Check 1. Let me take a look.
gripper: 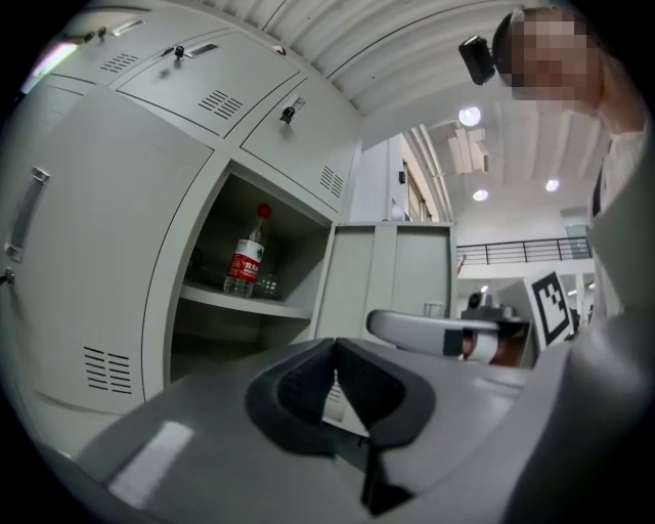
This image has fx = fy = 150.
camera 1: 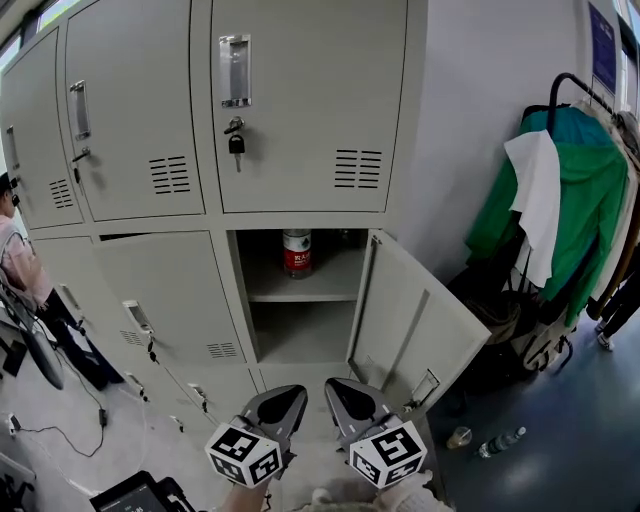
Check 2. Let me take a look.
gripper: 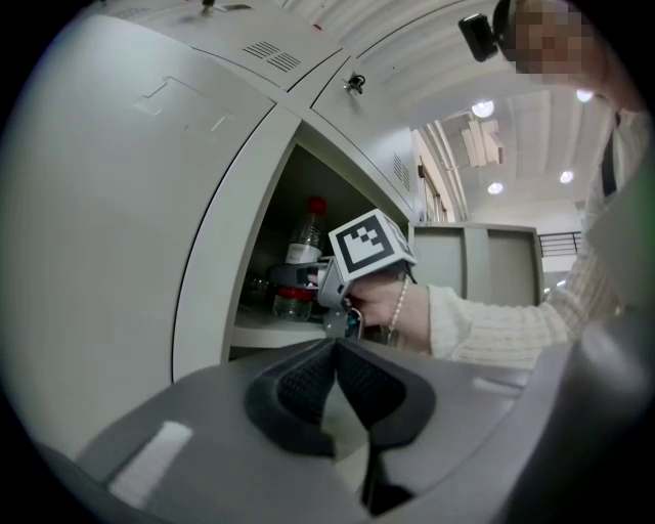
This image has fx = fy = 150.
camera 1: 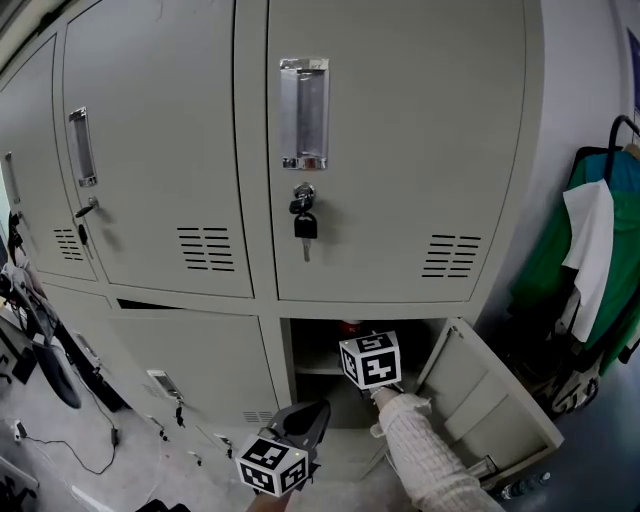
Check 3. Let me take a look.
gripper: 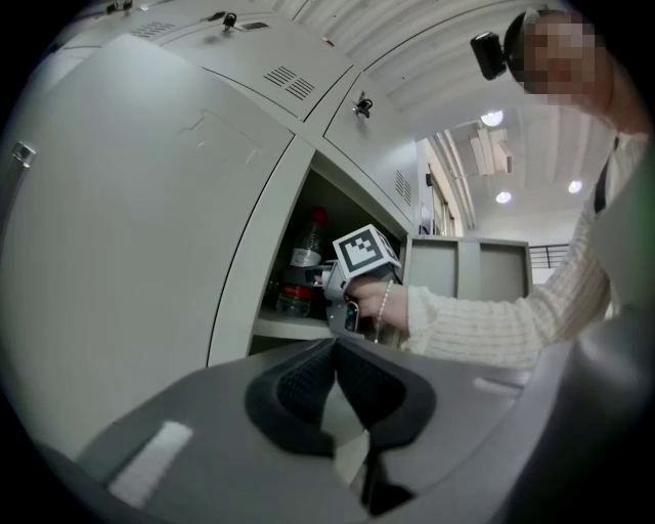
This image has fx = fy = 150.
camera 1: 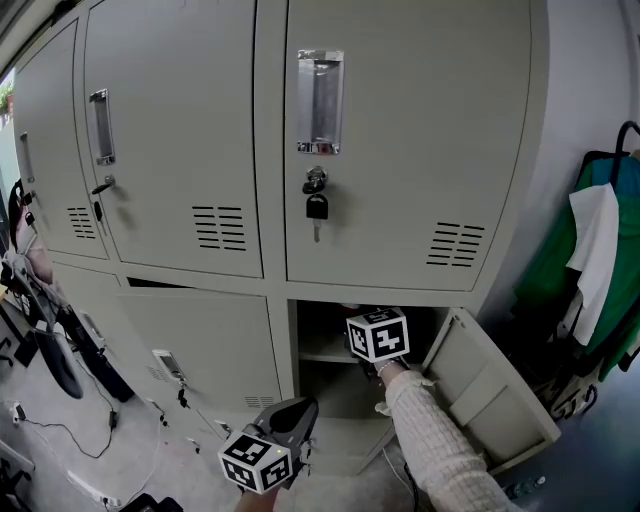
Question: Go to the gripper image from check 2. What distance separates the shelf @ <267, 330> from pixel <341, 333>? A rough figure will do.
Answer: Around 83 millimetres, point to point.

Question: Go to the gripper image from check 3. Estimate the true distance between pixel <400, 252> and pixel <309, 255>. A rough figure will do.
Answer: ~191 millimetres

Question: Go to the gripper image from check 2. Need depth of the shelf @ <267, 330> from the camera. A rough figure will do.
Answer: 147 millimetres or so.

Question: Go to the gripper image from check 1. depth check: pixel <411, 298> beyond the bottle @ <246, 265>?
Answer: no

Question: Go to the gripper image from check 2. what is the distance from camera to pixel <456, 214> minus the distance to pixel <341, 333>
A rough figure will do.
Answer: Roughly 5024 millimetres farther from the camera.

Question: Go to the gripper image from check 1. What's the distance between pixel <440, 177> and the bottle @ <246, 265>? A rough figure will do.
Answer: I'd say 6186 millimetres.

